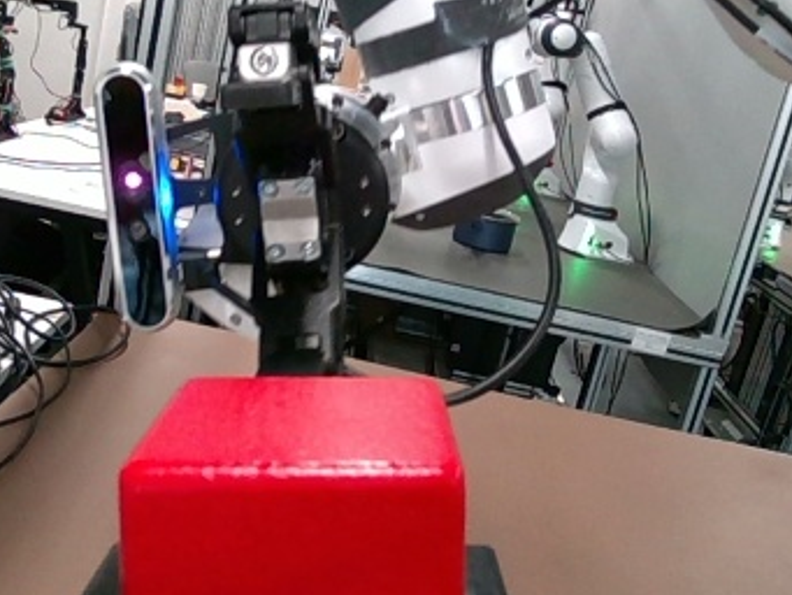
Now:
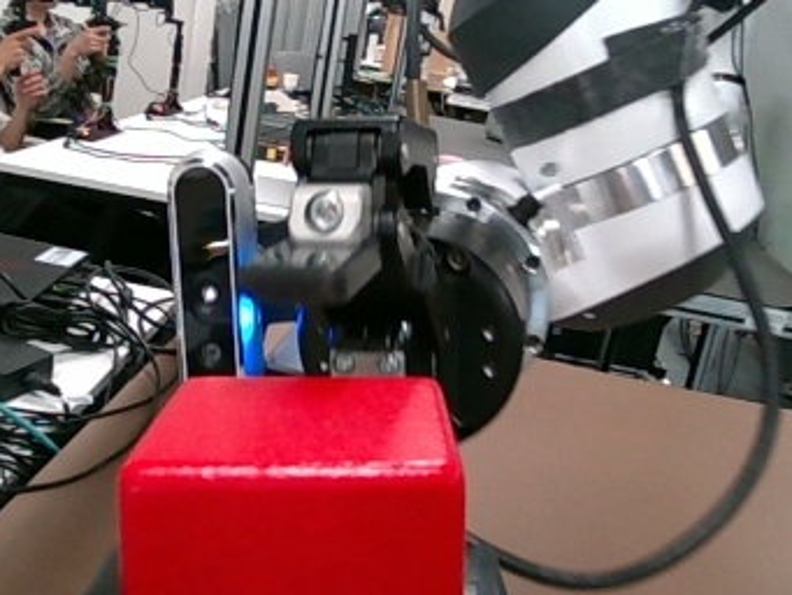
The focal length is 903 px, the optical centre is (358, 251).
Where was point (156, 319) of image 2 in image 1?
[43, 331]
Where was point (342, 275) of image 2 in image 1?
moved
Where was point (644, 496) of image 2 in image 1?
[524, 512]
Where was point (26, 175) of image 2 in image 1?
out of view
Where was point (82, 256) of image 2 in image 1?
out of view
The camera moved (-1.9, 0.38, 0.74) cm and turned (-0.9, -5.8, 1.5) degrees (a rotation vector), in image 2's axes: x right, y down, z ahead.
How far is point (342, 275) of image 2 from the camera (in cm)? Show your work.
In image 1: it moved, so can't triangulate
Depth by eye ≈ 26.7 cm
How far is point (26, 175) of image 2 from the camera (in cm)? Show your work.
In image 1: out of view, so can't triangulate
Depth by eye ≈ 226.7 cm
